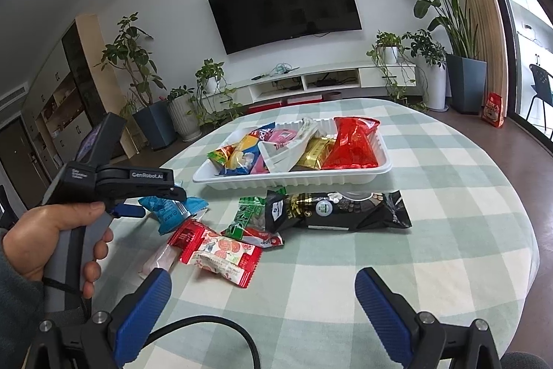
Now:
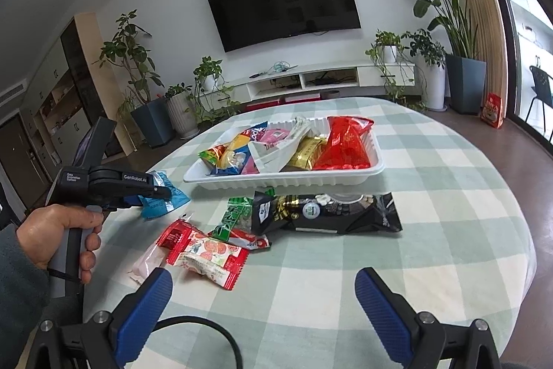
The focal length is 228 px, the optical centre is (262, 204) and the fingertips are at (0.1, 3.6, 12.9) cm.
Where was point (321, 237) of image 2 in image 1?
[333, 234]
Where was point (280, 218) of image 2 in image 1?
[293, 216]
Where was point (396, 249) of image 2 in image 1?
[406, 245]
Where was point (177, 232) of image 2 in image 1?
[189, 232]
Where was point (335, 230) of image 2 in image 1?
[346, 227]
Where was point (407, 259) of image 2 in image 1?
[416, 254]
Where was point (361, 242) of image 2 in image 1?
[372, 238]
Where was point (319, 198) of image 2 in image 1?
[331, 196]
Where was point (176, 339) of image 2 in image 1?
[192, 338]
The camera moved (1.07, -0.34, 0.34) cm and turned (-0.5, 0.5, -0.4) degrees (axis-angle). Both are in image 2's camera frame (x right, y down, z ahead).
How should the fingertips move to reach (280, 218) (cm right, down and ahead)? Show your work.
In image 1: (293, 216)
Lens distortion: small
With the camera's turn undone = (293, 216) rotated by (0.5, -0.5, 0.4) degrees = (291, 214)
Disparity in x = 291 - 280 = 11 px
Pixels from centre = 291 - 262 = 29 px
Depth = (focal length * move right - pixels from centre * move ahead) / disparity = (228 * 1.07 - 29 * 0.34) / 11 = (243.96 - 9.86) / 11 = 234.1 / 11 = 21.3 cm
Right of the camera = (x - centre x) * depth / focal length = (280 - 262) * 21.3 / 228 = 1.7 cm
Down from the camera = (y - centre y) * depth / focal length = (218 - 204) * 21.3 / 228 = 1.3 cm
From the fingertips = (right, down, depth) - fingertips = (1.7, 1.3, 21.3) - (0.1, 3.6, 12.9) = (1.6, -2.3, 8.4) cm
Between the fingers? no
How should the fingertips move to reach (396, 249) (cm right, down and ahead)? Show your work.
In image 1: (406, 245)
Lens distortion: too large to triangulate
Estimated depth ≈ 17.1 cm
Right of the camera ≈ 11.7 cm
Down from the camera ≈ 4.0 cm
From the fingertips = (right, down, depth) - fingertips = (11.7, 4.0, 17.1) - (0.1, 3.6, 12.9) = (11.6, 0.4, 4.2) cm
Between the fingers? no
